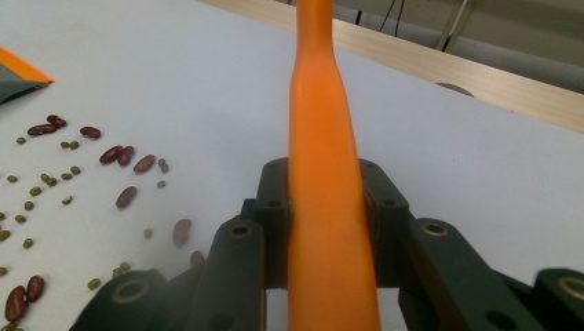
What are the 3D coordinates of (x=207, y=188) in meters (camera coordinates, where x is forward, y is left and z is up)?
(0.186, 0.052, -0.015)

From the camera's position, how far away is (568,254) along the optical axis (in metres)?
0.164

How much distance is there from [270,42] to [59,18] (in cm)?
23.7

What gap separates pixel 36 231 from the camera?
0.165m

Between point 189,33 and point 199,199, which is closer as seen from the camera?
point 199,199

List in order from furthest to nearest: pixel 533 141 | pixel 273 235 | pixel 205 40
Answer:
pixel 205 40 > pixel 533 141 > pixel 273 235

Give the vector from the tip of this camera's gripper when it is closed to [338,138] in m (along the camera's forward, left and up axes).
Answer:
(-0.037, -0.003, 0.013)

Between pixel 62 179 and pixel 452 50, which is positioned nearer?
pixel 62 179

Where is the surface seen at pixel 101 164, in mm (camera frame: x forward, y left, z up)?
(197, 126, 0)

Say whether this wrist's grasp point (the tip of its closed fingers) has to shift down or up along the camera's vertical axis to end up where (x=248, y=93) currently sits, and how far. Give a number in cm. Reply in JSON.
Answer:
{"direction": "up", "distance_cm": 6.6}

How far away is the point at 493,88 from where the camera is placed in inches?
11.60

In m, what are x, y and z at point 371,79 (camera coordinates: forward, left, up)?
(0.266, -0.071, 0.076)

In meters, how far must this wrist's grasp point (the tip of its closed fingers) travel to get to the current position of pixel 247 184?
0.085

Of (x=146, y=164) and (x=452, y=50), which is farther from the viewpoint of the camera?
(x=452, y=50)

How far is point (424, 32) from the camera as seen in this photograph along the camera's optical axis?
4.079 feet

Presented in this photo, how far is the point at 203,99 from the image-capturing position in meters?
0.241

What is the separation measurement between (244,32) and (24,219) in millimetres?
247

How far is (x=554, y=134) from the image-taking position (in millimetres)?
226

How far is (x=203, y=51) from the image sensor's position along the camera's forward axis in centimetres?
28.9

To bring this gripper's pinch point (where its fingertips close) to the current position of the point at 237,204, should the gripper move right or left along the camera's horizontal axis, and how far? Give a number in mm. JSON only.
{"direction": "left", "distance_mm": 41}

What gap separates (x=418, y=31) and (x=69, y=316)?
4.707ft

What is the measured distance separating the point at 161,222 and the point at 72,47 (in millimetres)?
235

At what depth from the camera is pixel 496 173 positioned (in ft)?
0.658

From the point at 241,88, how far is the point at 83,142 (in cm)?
12.3

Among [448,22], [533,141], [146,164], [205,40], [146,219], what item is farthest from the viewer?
[448,22]

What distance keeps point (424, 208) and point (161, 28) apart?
31.1cm

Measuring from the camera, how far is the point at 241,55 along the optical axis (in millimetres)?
286
